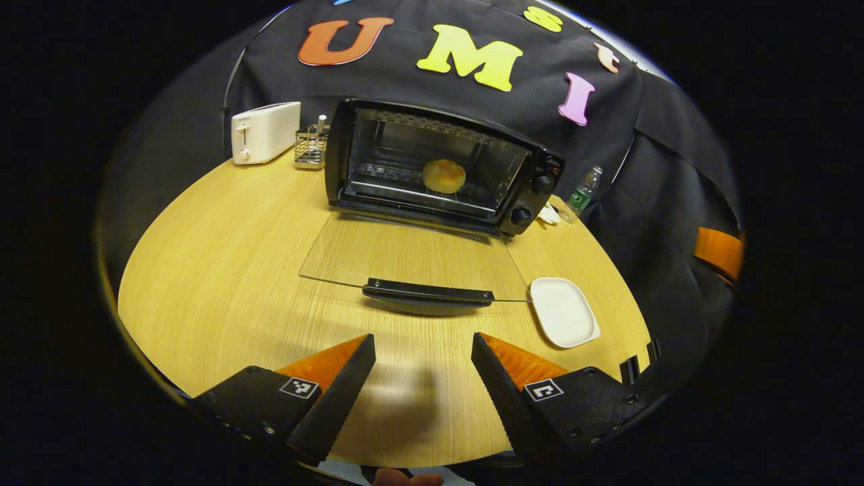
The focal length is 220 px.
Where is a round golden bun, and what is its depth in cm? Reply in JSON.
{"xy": [443, 175], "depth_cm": 29.1}
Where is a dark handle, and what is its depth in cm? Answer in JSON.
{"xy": [428, 293], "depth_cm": 19.7}
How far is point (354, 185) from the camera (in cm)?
27.9
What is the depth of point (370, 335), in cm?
13.8
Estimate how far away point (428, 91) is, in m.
0.502
